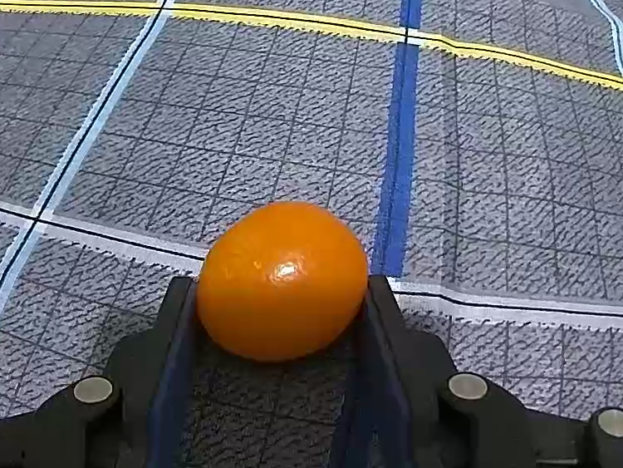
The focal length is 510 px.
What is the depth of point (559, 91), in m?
0.17
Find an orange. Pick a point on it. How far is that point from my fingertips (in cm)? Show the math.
Where the fingertips would meet: pixel (279, 302), depth ≈ 12.9 cm
Orange: pixel (281, 285), depth ≈ 9.9 cm
Forward = object depth − fingertip depth = 9.9 − 12.9 = -3.0 cm
Right of the fingertips ≈ 0.0 cm
Down from the fingertips ≈ -1.2 cm
Distance = √(forward² + right² + down²) = √((-3.0)² + 0.0² + (-1.2)²) = 3.2 cm
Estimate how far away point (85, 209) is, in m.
0.15
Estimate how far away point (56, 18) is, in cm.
21.5
